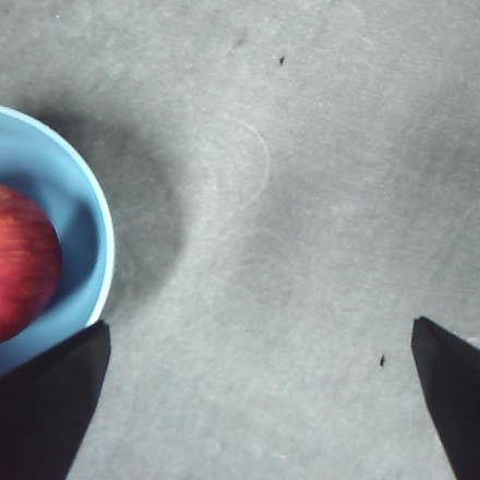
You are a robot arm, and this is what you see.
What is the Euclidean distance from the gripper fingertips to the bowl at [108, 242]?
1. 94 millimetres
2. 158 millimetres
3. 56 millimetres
1.
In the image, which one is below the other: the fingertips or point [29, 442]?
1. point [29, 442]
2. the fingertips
1.
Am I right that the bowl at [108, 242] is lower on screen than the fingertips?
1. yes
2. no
2.
